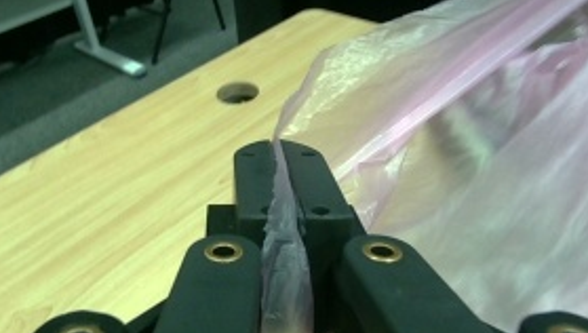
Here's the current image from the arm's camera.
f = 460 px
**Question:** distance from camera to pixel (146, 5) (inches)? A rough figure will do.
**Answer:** Maybe 91 in.

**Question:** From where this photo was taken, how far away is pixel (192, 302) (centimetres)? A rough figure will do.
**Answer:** I'd say 6 cm.

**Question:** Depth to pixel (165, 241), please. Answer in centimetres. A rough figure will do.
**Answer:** Depth: 36 cm.

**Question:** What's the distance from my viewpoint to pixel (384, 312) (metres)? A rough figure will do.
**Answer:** I'd estimate 0.06 m.

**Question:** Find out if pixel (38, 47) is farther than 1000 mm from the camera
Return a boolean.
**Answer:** true

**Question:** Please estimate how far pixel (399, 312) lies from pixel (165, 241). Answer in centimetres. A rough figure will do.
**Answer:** I get 32 cm.

